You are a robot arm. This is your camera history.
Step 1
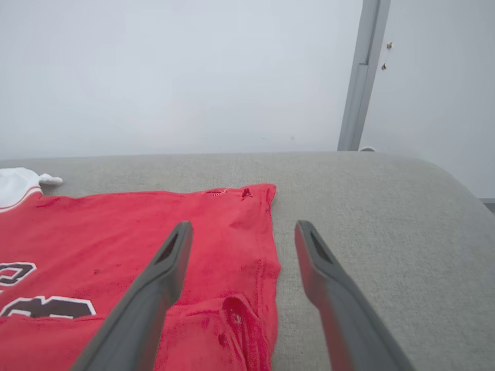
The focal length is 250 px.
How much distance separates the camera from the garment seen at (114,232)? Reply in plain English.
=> Looks like 10.1 inches.
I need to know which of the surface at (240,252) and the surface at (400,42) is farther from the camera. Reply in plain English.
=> Farther: the surface at (400,42)
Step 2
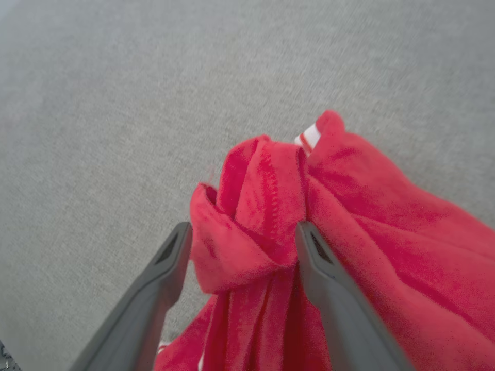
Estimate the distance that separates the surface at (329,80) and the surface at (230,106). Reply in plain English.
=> About 2.9 inches, straight-line.
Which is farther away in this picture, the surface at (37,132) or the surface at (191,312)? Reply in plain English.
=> The surface at (37,132) lies farther out.
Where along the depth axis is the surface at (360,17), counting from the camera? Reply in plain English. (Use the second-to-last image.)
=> Its depth is about 17.7 inches.
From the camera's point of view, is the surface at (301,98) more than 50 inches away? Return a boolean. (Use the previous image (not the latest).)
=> false
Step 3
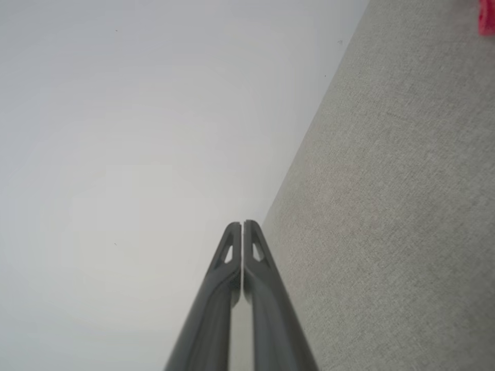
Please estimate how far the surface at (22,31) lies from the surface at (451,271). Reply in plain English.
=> Best guess: 22.9 inches.
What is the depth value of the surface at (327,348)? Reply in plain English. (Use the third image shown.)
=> Somewhere near 8.9 inches.
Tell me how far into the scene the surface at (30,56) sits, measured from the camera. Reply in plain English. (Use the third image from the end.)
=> 19.4 inches from the camera.
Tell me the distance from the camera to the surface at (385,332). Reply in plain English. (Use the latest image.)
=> The camera is 7.0 inches from the surface at (385,332).
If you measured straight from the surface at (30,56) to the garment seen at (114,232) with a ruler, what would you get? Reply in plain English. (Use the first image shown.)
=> approx 19.8 inches
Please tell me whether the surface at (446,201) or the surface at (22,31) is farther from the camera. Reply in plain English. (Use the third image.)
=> The surface at (22,31) is farther.
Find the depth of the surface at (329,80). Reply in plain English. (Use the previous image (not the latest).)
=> Looks like 7.1 inches.
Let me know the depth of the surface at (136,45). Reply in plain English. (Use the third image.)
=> Maybe 15.5 inches.
